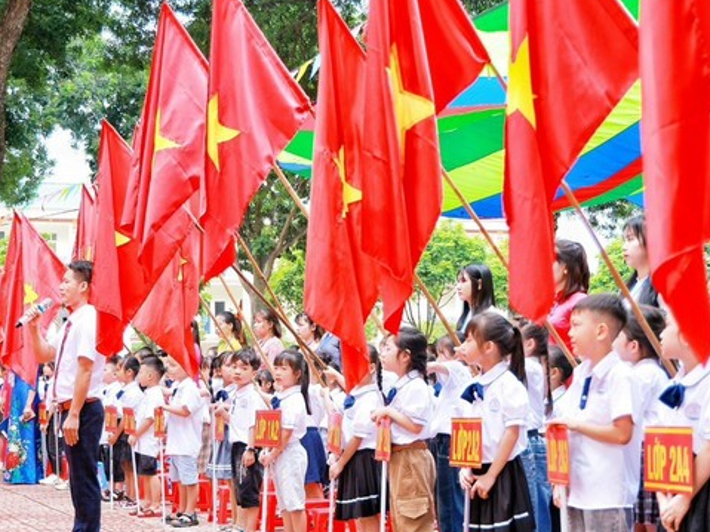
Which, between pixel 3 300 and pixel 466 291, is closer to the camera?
pixel 466 291

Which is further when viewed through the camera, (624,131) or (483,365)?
(624,131)

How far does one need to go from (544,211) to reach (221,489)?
6.00 metres

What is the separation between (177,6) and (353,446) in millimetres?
11986

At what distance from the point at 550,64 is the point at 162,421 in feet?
20.3

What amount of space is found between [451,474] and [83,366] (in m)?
2.44

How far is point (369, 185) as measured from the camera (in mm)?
6342

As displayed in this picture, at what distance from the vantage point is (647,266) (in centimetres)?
617

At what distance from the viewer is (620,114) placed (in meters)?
8.67

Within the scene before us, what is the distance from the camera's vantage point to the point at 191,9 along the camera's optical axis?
58.4 feet

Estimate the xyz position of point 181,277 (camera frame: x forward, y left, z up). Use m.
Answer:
(9.42, 1.37, -0.09)

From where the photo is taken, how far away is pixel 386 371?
23.9 ft

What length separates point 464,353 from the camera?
606 centimetres

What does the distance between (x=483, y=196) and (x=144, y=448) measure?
394cm

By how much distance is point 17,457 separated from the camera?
48.7 feet

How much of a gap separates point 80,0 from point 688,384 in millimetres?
17161

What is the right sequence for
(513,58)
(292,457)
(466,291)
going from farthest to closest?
(292,457), (466,291), (513,58)

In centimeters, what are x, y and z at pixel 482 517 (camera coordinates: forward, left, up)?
(577, -61, -122)

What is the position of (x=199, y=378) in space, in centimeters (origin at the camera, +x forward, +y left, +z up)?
(976, 127, -92)

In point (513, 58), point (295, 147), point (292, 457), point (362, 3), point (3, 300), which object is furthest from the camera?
point (362, 3)

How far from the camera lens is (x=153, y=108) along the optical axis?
29.3 feet

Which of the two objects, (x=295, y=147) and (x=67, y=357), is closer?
(x=67, y=357)

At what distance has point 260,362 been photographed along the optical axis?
9.74 meters
